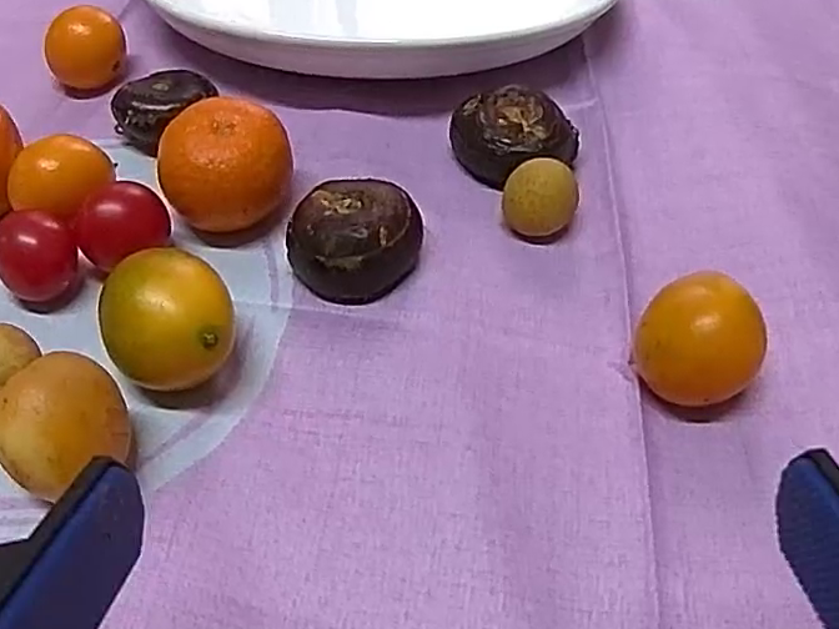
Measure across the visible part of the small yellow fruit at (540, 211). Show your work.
Actual size ≈ 2.7 cm
Edge pixels: (540, 159), (540, 240)
Apparent size = 240 − 159 = 81 px
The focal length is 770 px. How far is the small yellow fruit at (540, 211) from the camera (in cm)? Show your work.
Depth = focal length × actual size ÷ apparent size = 770 × 2.7 ÷ 81 = 25.7 cm
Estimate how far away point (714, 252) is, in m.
0.256
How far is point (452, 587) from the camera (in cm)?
16.4
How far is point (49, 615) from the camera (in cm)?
7.4
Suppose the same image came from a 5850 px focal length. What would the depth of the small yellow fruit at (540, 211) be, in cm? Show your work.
Depth = focal length × actual size ÷ apparent size = 5850 × 2.7 ÷ 81 = 195.0 cm
